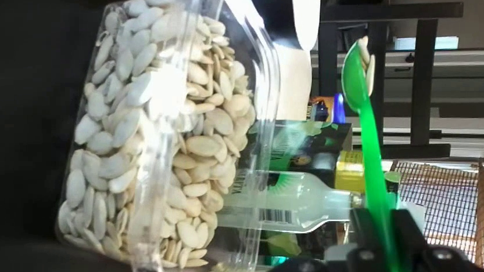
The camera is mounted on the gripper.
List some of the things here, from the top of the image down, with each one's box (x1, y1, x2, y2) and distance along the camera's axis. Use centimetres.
1. green black box: [239, 120, 352, 259], 41.2 cm
2. pumpkin seed: [186, 136, 220, 157], 26.3 cm
3. pumpkin seed: [173, 153, 197, 170], 25.5 cm
4. pumpkin seed: [188, 165, 210, 183], 26.8 cm
5. pumpkin seed: [108, 168, 137, 194], 20.6 cm
6. pumpkin seed: [66, 170, 86, 209], 21.6 cm
7. clear plastic bottle: [217, 172, 362, 233], 32.2 cm
8. pumpkin seed: [182, 183, 210, 197], 26.6 cm
9. pumpkin seed: [201, 189, 224, 213], 28.6 cm
10. pumpkin seed: [92, 192, 107, 240], 20.7 cm
11. pumpkin seed: [199, 211, 218, 229], 28.9 cm
12. pumpkin seed: [175, 222, 200, 248], 26.7 cm

